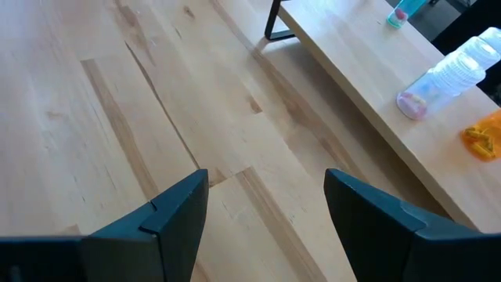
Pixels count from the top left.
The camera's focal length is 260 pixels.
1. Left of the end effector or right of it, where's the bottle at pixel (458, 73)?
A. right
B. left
A.
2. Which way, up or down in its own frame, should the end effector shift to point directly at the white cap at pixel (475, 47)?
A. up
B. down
A.
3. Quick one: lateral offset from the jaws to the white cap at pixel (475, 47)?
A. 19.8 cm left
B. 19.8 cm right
B.
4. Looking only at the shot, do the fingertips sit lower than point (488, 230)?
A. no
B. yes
A.
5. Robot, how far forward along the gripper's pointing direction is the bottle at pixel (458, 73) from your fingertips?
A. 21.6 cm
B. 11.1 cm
B.
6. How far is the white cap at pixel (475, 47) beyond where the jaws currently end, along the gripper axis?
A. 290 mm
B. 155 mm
B.
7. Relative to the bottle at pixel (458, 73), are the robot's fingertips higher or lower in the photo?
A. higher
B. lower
B.
